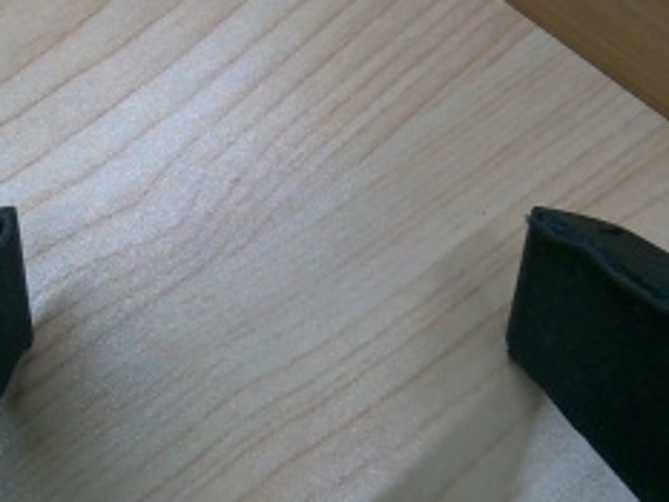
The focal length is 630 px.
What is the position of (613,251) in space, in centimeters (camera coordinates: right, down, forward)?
(3.2, 0.0, 8.0)

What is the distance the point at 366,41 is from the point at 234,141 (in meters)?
0.04

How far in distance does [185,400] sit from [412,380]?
1.40 inches

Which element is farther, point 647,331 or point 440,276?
point 440,276

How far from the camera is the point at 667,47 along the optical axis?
4.82 inches

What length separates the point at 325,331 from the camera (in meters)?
0.10

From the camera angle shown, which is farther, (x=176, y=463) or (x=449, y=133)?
(x=449, y=133)

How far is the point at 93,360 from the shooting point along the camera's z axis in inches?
3.66

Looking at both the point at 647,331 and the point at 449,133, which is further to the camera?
the point at 449,133

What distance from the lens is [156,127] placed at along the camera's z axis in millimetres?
113

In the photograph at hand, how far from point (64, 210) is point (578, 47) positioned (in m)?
0.10

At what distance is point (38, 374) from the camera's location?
0.09 meters

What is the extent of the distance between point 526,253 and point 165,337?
2.15 inches

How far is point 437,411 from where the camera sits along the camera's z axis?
0.326ft

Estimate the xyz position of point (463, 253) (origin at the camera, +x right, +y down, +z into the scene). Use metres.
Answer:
(0.021, 0.001, 0.112)

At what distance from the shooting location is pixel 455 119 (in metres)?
0.12

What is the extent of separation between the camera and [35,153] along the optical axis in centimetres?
10.6
